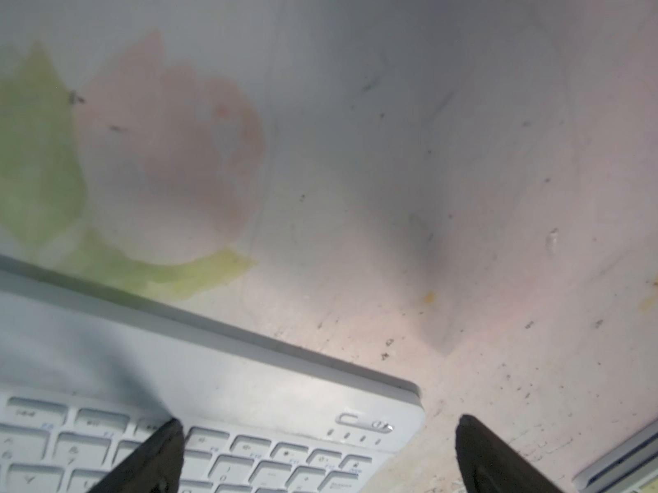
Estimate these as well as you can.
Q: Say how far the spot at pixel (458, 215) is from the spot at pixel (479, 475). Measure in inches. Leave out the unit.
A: 2.8
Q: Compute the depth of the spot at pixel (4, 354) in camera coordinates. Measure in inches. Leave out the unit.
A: 2.7
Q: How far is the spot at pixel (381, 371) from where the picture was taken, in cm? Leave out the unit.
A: 10.5
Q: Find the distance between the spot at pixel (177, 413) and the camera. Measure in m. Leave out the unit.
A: 0.087
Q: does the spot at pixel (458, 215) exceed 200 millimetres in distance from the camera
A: nope
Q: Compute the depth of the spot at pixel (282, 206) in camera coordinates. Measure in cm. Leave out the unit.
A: 7.1
